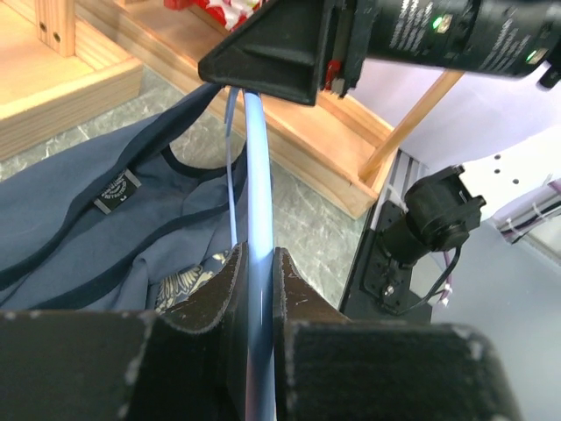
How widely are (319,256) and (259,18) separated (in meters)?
0.314

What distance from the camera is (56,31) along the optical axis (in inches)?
17.00

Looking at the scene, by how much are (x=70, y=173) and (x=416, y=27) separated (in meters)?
0.267

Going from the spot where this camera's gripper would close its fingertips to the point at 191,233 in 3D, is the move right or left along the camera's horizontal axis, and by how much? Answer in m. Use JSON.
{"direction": "left", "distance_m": 0.072}

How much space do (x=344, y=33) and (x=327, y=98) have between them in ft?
1.586

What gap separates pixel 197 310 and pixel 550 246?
0.885m

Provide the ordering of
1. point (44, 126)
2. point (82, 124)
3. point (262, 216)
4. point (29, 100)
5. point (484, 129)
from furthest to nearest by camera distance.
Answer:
point (484, 129) > point (82, 124) > point (44, 126) > point (29, 100) > point (262, 216)

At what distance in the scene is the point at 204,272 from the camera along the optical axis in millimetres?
306

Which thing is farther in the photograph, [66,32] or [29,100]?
[66,32]

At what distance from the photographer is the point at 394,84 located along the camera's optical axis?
64.5cm

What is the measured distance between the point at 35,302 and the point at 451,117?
27.09 inches

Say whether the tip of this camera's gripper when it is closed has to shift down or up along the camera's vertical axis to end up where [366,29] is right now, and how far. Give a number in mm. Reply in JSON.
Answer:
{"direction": "up", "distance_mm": 116}

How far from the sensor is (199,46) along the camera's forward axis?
1.949 feet

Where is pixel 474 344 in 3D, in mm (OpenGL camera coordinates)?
(19, -13, -34)

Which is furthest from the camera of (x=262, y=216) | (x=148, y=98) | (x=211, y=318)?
(x=148, y=98)

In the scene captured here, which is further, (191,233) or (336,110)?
(336,110)

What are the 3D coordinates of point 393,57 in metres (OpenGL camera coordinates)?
(0.070, 0.095, -0.208)

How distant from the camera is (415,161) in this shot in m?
0.716

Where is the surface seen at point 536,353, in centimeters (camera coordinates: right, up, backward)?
(39.6, -21.6, -52.4)

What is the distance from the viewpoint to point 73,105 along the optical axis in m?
0.380

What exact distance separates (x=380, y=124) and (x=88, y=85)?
487mm

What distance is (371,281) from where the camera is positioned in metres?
0.451

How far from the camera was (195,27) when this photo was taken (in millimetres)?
628

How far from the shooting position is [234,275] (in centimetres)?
10.5

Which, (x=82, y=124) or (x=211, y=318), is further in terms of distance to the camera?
(x=82, y=124)

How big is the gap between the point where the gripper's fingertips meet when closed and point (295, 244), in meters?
0.300

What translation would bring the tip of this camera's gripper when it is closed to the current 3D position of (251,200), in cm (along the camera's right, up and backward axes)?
(-0.7, 2.3, -0.3)
